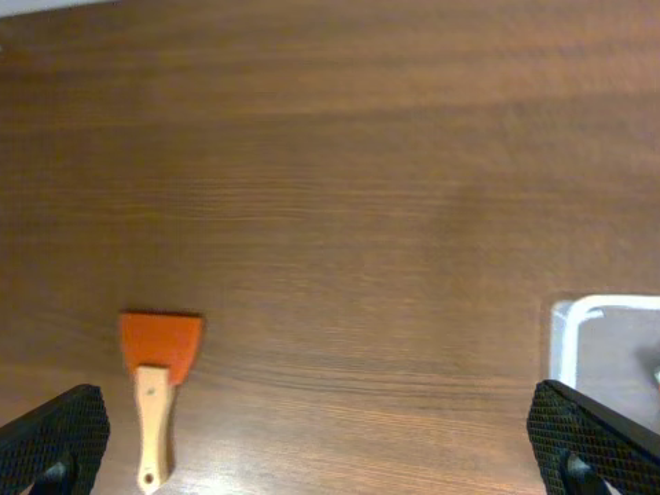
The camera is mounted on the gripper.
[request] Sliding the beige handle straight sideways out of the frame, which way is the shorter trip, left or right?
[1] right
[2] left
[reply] [2]
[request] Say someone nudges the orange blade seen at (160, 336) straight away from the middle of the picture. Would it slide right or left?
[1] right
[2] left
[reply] [2]
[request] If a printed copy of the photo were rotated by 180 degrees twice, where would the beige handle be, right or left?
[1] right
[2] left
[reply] [2]
